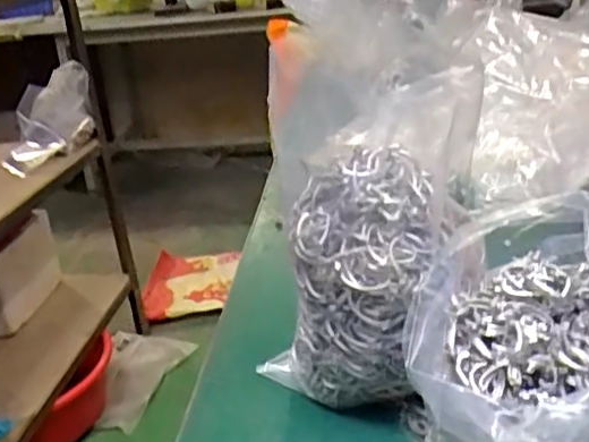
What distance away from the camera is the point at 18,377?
1.494 metres

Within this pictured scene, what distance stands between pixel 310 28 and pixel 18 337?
0.983 metres

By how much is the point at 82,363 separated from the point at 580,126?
126.5 cm

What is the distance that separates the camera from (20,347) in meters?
1.583

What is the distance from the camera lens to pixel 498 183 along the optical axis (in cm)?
65.3

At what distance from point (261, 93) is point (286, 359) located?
222.4 cm

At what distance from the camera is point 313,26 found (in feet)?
4.430

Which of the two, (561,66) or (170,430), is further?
(170,430)

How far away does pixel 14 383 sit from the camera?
1.487m

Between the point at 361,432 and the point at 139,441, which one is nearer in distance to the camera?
the point at 361,432

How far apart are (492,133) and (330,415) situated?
289 mm

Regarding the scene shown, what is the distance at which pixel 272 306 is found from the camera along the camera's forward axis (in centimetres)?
60.6

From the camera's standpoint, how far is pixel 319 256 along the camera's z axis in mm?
402

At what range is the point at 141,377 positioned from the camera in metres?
1.745

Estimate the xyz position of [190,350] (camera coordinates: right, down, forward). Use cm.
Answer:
(-27.1, 33.9, 178.3)

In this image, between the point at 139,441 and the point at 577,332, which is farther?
the point at 139,441

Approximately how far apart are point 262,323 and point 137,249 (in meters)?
1.830

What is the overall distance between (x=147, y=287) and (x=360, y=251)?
1.931 m

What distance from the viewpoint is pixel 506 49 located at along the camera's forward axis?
74.6cm

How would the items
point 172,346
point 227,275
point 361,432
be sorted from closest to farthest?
point 361,432 → point 172,346 → point 227,275

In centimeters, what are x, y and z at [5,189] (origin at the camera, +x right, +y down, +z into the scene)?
(-61.0, -6.6, 143.6)

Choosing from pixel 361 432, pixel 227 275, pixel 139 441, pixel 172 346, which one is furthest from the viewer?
pixel 227 275

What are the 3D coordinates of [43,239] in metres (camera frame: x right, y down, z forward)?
(-0.633, 0.047, 1.720)
